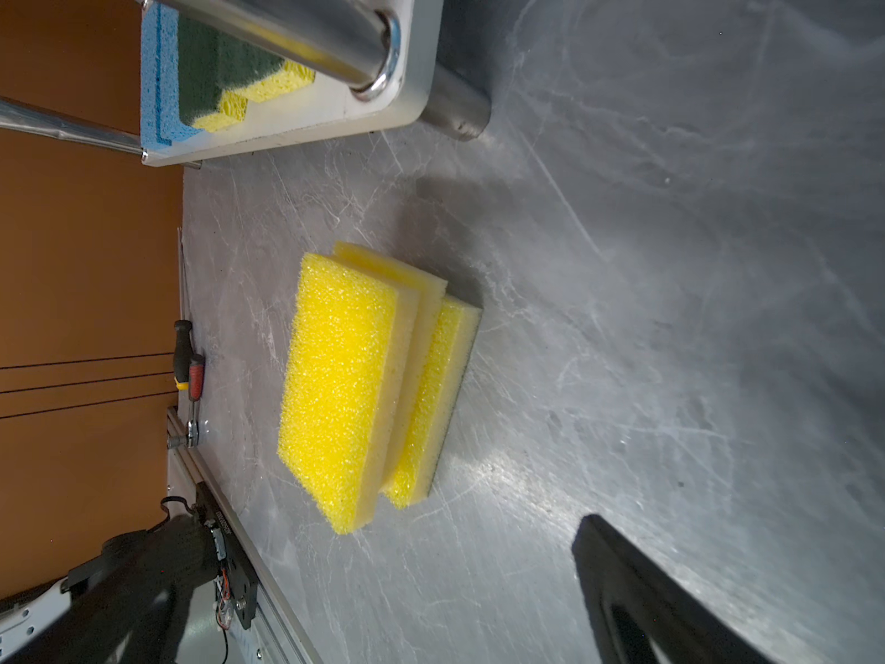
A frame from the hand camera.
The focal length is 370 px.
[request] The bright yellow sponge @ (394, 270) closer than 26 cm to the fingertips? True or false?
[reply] True
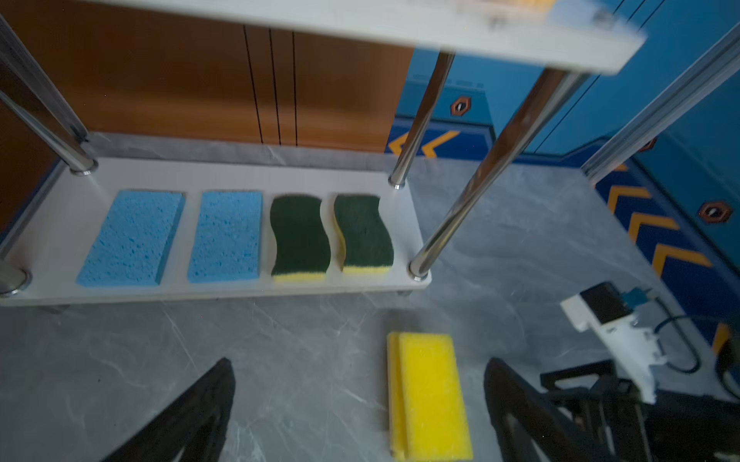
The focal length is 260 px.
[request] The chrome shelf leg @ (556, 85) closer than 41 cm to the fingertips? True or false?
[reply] True
